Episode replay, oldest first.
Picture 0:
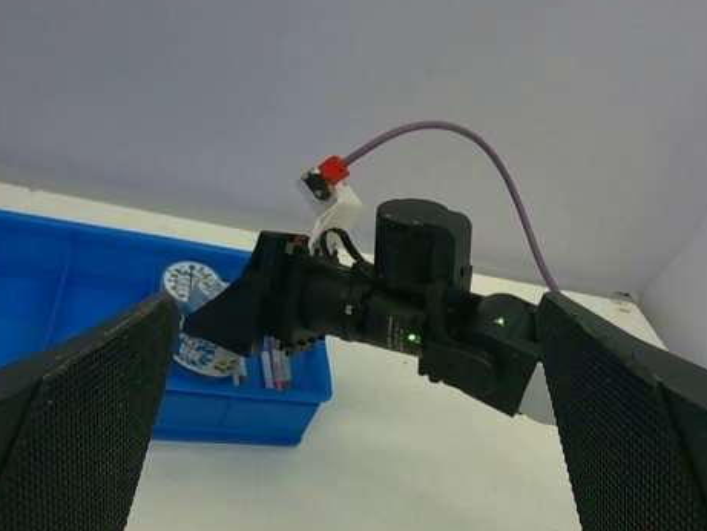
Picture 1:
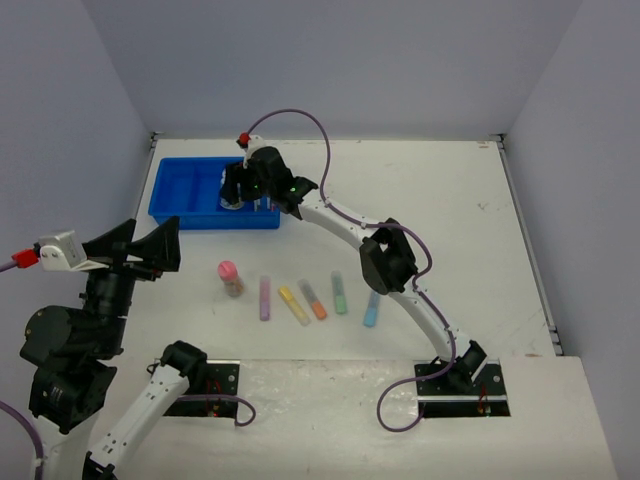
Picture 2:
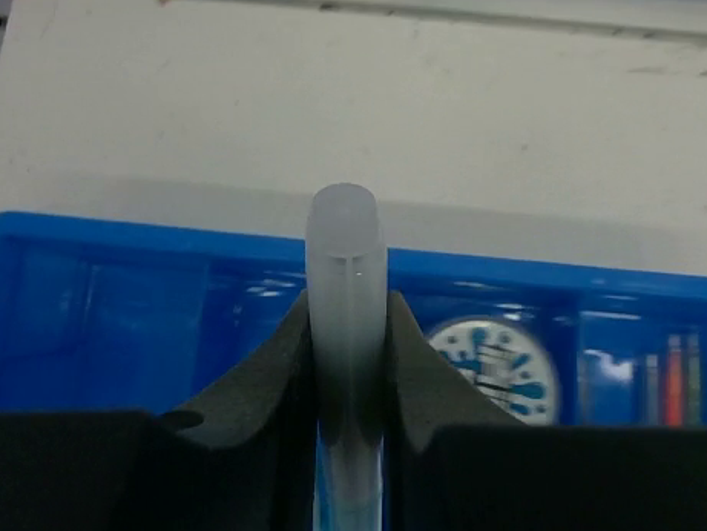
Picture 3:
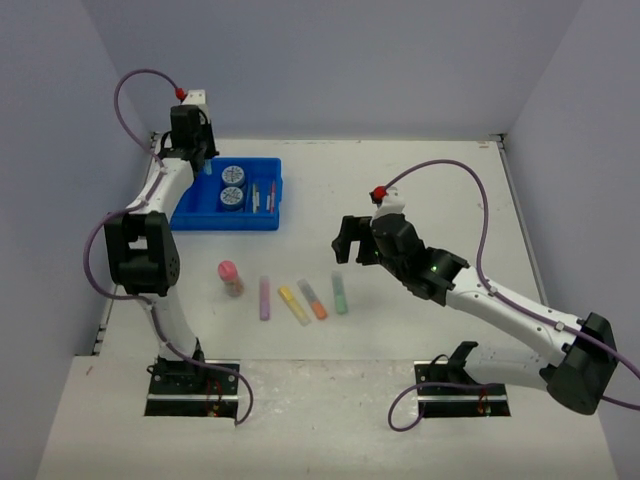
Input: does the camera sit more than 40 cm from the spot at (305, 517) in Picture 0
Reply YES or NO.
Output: YES
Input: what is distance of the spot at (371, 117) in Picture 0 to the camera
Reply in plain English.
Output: The distance from the camera to the spot at (371, 117) in Picture 0 is 80.7 cm.
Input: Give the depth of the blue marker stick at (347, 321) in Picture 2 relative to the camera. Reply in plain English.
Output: The camera is separated from the blue marker stick at (347, 321) in Picture 2 by 10.5 cm.
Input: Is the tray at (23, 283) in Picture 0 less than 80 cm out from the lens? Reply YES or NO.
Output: YES
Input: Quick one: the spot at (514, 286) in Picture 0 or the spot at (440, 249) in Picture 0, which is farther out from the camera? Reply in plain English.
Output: Between the spot at (440, 249) in Picture 0 and the spot at (514, 286) in Picture 0, the more distant from the lens is the spot at (514, 286) in Picture 0.
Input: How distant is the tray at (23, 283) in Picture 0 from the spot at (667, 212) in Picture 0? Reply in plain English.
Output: The actual distance between the spot at (667, 212) in Picture 0 and the tray at (23, 283) in Picture 0 is close to 97.3 cm.
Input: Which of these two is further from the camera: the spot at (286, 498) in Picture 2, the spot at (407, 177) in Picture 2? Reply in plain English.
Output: Looking at the spot at (286, 498) in Picture 2 and the spot at (407, 177) in Picture 2, the one further back is the spot at (407, 177) in Picture 2.
